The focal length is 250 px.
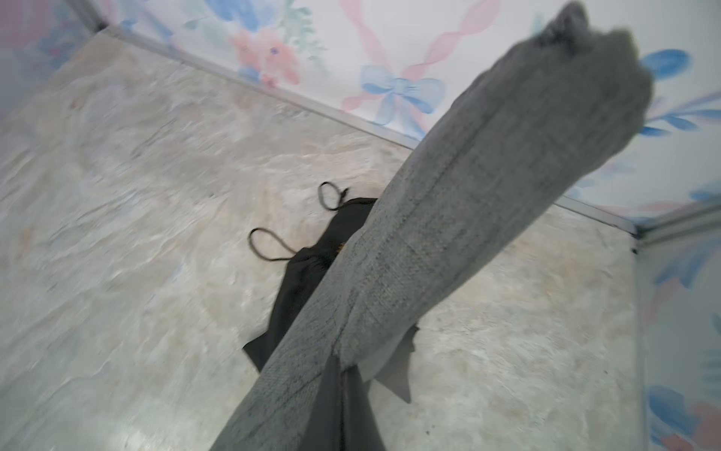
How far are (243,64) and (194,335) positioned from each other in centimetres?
43.4

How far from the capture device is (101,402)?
318 millimetres

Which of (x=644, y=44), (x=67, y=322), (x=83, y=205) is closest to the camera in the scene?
(x=644, y=44)

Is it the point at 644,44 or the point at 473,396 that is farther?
the point at 473,396

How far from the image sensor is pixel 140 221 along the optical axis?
1.326 feet

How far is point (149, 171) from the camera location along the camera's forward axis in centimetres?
43.7

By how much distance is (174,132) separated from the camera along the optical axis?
469mm

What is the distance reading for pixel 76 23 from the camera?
53.1cm

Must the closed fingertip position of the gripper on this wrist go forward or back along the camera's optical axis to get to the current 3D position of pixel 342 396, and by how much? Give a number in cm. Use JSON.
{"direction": "back", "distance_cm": 2.3}

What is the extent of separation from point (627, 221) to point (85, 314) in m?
0.856

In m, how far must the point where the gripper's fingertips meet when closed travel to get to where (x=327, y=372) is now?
0.016

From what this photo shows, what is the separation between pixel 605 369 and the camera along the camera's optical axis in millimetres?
380

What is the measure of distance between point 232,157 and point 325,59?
0.738 feet

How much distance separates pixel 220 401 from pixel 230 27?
1.725ft

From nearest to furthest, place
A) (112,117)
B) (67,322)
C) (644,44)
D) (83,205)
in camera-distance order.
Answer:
(644,44) < (67,322) < (83,205) < (112,117)

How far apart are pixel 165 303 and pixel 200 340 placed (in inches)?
2.95

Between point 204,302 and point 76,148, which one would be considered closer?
point 204,302

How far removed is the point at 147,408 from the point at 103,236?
246mm

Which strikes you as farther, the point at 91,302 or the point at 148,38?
the point at 148,38

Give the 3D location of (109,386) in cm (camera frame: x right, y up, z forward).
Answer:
(-30.2, -19.3, 32.4)

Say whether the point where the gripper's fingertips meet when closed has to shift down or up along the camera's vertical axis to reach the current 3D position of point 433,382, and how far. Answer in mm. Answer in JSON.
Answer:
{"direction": "down", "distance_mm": 153}

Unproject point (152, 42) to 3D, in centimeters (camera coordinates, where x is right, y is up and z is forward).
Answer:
(-38.6, 34.4, 50.9)

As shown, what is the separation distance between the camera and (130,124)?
0.467 metres

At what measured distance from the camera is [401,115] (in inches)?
17.00

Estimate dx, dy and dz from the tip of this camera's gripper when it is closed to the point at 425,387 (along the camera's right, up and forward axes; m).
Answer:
(0.111, -0.157, 0.253)

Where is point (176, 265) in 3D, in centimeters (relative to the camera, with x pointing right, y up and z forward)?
(-25.5, -5.7, 38.4)

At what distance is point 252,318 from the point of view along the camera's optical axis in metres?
0.366
